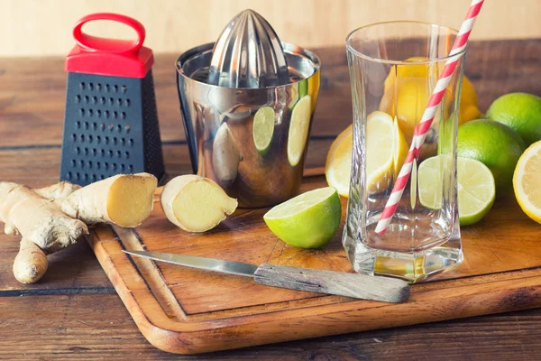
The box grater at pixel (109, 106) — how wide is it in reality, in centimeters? 6.9 cm
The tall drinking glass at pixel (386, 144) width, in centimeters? 6.6 cm
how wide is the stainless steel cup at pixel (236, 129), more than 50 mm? yep
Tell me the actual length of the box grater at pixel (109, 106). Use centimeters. 12.4 cm
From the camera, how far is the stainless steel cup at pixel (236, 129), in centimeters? 81.6 cm
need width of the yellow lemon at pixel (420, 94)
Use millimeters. 59 mm
